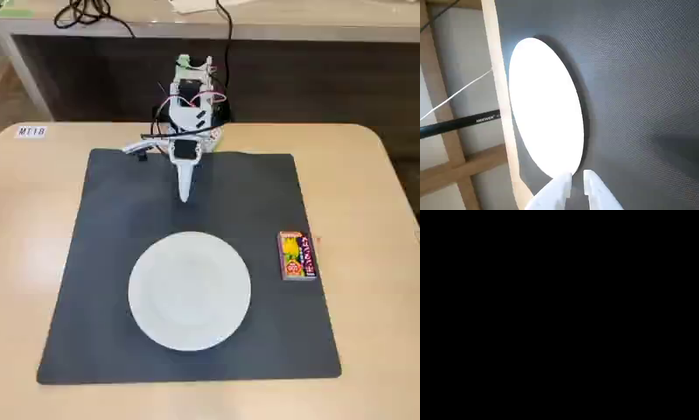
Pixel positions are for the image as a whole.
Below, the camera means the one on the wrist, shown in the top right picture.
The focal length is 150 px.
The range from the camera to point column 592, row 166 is 0.139 metres.
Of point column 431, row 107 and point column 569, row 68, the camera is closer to point column 569, row 68.
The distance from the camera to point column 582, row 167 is 0.152 metres.
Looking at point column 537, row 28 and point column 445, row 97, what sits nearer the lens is point column 537, row 28.
